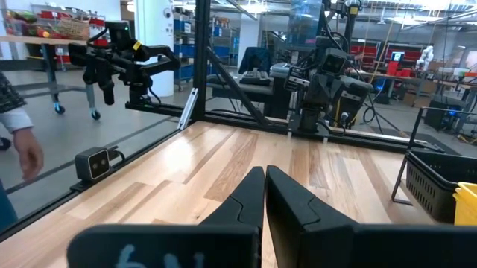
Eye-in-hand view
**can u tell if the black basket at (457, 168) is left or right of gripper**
right

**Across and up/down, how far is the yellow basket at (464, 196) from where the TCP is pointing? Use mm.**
right by 243 millimeters, then down by 104 millimeters

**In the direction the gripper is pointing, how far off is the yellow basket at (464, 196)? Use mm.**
135 millimeters

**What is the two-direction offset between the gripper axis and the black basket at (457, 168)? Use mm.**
right by 345 millimeters, then down by 133 millimeters

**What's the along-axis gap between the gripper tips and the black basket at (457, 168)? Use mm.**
254 millimeters

